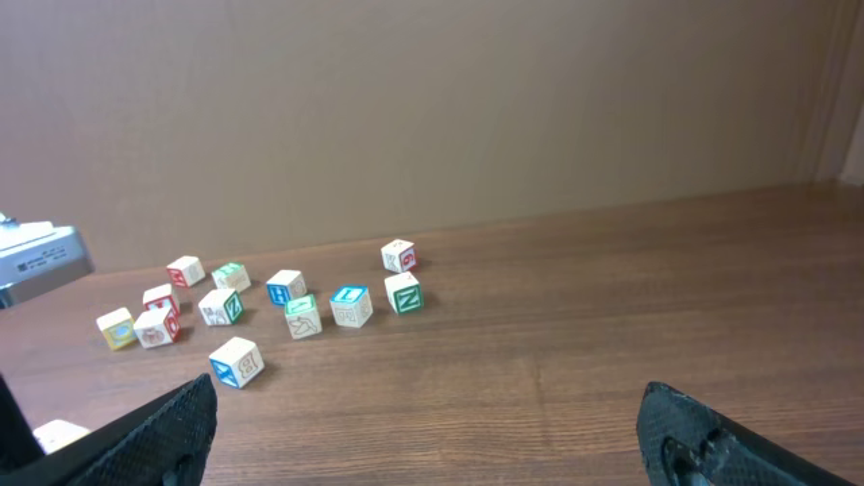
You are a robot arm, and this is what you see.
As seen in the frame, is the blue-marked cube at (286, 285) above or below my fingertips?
The blue-marked cube at (286, 285) appears above the fingertips in the frame.
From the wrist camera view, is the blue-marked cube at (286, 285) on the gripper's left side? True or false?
True
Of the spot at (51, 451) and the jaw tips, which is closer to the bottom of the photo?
The spot at (51, 451) is closer to the bottom edge than the jaw tips.
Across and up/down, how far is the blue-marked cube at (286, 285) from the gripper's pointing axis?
It's 161 millimetres left and 178 millimetres down.
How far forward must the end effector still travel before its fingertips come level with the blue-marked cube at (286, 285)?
I'd say 354 millimetres.
